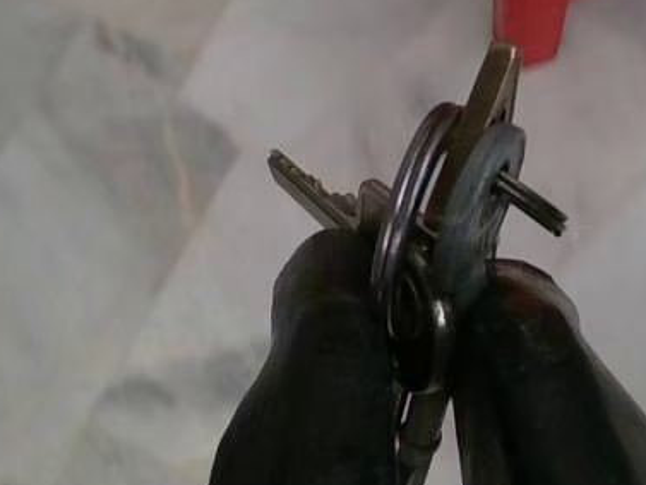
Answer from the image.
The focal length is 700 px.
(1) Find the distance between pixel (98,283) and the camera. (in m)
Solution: about 0.850 m
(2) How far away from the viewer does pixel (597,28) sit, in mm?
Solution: about 773 mm
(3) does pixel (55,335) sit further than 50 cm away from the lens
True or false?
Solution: true
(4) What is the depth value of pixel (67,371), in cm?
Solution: about 83.1 cm
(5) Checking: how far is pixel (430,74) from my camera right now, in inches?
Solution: about 31.7 in
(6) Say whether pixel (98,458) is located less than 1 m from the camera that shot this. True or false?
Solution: true
